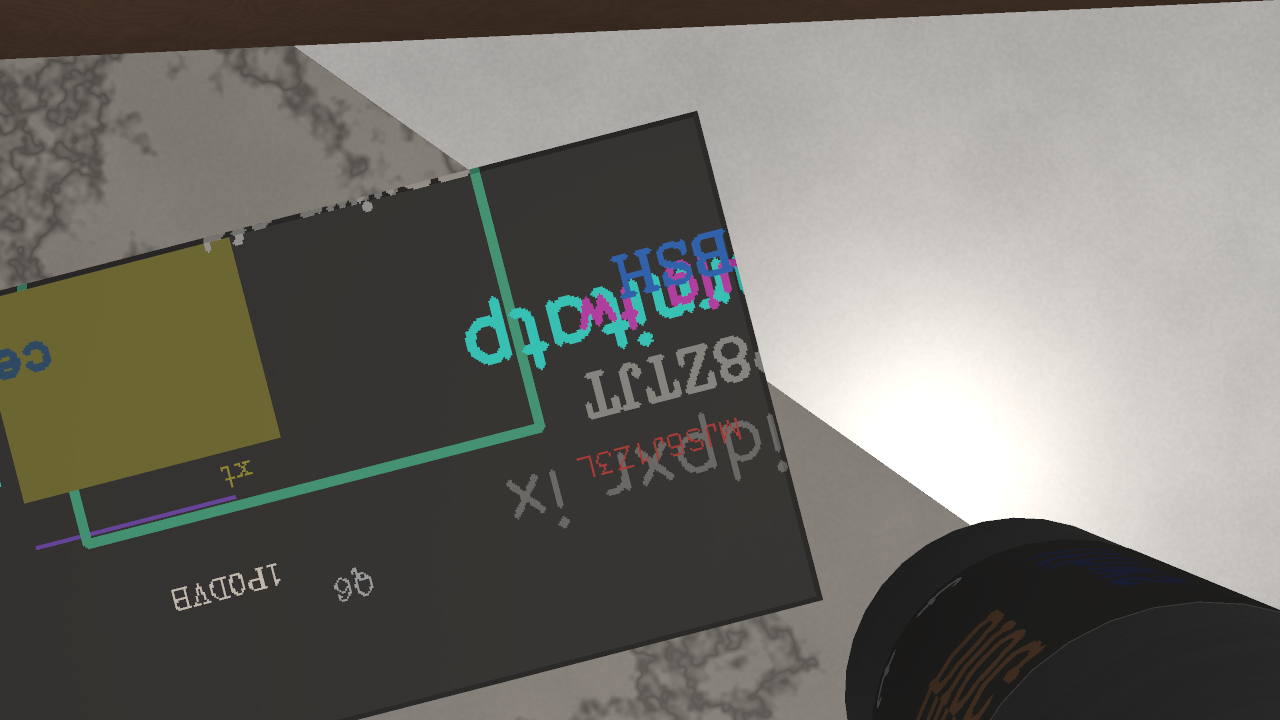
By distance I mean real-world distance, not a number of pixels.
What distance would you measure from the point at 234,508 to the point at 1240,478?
0.17 meters

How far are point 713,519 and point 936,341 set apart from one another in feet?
0.29

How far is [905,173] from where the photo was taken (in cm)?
34.6

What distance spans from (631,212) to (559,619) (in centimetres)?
5.5

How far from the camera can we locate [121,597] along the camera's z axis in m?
0.27

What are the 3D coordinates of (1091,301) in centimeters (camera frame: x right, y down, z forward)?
(7.7, -1.0, 34.6)

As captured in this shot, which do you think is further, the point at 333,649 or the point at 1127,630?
the point at 333,649

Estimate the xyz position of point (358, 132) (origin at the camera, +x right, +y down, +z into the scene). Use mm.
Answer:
(-48, -39, 348)

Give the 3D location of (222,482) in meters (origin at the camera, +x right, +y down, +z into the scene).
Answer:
(-0.056, 0.016, 0.272)

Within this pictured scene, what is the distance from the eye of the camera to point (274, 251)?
0.891 ft

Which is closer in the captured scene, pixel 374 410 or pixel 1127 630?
pixel 1127 630

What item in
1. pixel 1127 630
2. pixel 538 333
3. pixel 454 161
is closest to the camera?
pixel 1127 630

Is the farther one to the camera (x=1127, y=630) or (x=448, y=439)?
(x=448, y=439)

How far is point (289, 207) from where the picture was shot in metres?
0.35

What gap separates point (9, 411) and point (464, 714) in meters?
0.11

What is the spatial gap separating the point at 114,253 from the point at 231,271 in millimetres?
85

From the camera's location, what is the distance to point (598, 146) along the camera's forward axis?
0.890 ft

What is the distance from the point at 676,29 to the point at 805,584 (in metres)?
0.12

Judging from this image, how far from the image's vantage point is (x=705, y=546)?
272mm

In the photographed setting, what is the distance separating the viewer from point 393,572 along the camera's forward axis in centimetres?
27.2

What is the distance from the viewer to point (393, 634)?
27.2 cm

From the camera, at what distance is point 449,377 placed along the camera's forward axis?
272 millimetres

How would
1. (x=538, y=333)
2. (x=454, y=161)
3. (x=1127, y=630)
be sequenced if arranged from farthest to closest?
(x=454, y=161) → (x=538, y=333) → (x=1127, y=630)
